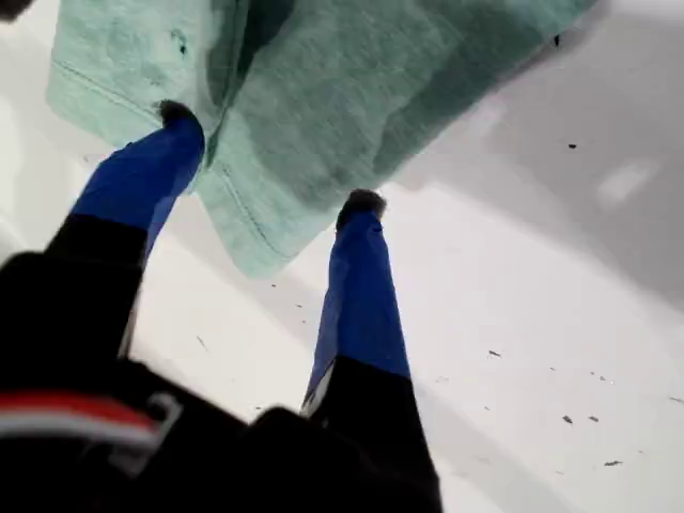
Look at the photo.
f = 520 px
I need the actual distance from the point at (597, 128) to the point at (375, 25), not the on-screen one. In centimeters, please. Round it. 6 centimeters
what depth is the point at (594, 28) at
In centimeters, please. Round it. 12 centimeters
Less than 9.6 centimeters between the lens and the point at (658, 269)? no
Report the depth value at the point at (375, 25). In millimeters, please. 141 millimeters
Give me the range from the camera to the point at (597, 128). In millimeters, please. 135 millimeters
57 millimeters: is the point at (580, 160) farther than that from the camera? yes
